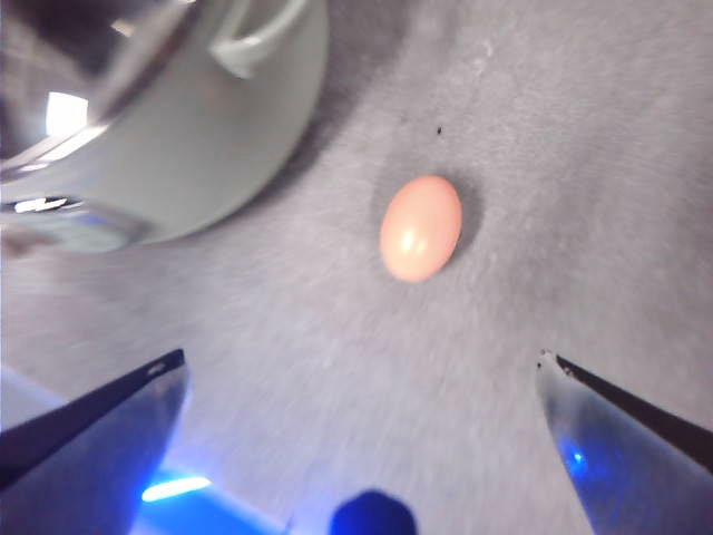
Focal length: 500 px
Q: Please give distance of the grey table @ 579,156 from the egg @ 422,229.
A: ~0.103 m.
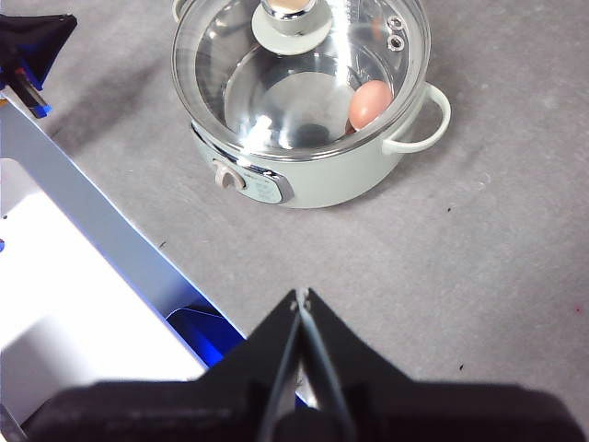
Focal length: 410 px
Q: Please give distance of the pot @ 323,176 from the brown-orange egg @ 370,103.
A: ~0.107 m.
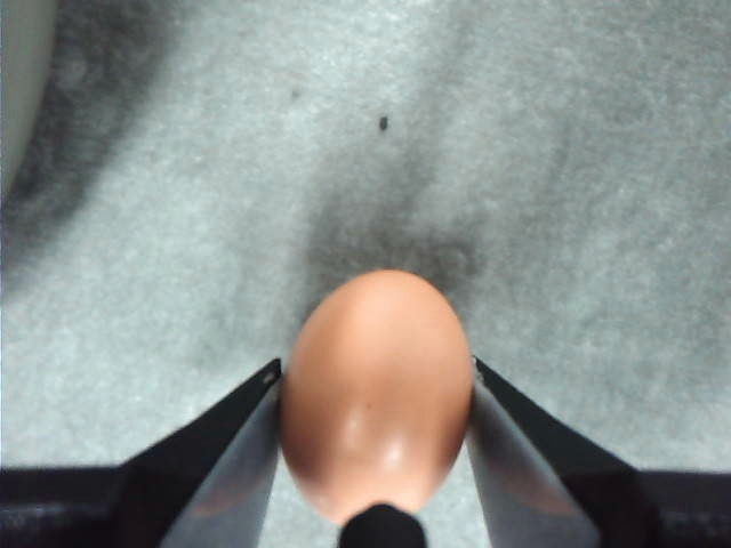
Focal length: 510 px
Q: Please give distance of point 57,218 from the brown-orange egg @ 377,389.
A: ~0.108 m.
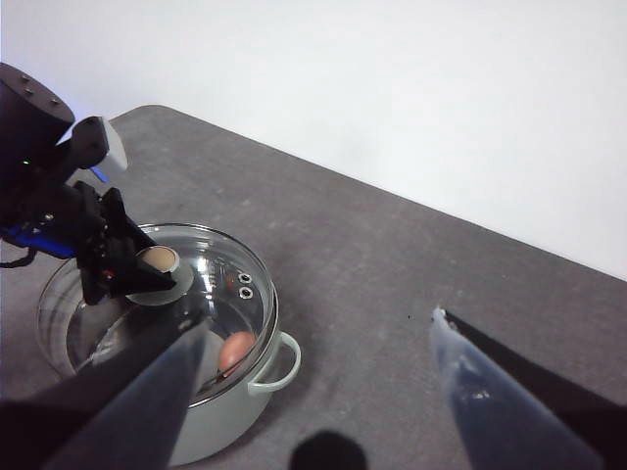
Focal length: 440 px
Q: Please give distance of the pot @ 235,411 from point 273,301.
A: ~0.123 m.
